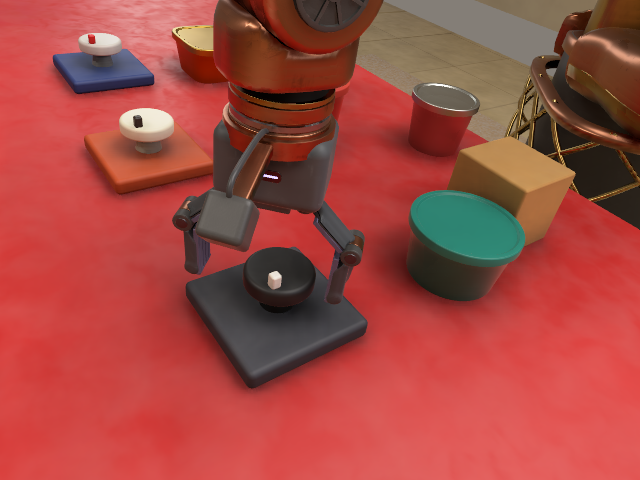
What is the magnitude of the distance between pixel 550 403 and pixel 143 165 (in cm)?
44.2

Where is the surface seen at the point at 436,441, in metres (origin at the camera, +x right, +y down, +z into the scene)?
(0.080, 0.139, 0.357)

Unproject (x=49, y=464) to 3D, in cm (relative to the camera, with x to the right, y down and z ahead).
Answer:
(-16.2, 13.4, 31.0)

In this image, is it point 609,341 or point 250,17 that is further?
point 609,341

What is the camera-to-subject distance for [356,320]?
0.412 m

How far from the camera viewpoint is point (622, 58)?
735mm

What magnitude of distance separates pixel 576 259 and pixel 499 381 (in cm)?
21.4

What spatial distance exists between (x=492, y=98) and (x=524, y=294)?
2.752 m

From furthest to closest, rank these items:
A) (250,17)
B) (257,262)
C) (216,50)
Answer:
1. (257,262)
2. (216,50)
3. (250,17)

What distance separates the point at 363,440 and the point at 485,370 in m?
0.124

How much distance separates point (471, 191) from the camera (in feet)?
1.733

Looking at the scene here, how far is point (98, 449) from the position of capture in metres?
0.321

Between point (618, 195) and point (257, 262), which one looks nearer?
point (257, 262)

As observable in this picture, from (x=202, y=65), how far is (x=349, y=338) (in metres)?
0.517

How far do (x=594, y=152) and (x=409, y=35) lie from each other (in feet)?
10.193

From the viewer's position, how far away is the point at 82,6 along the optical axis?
0.984 m

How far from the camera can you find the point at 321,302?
1.386 ft

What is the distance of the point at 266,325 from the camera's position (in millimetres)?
395

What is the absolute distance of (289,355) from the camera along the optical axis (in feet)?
1.234

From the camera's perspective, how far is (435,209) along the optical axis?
48.0cm

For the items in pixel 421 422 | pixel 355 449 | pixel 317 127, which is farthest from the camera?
pixel 421 422

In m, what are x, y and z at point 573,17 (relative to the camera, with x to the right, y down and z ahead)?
(0.467, -0.410, 0.955)

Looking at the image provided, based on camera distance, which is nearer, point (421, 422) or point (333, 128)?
point (333, 128)
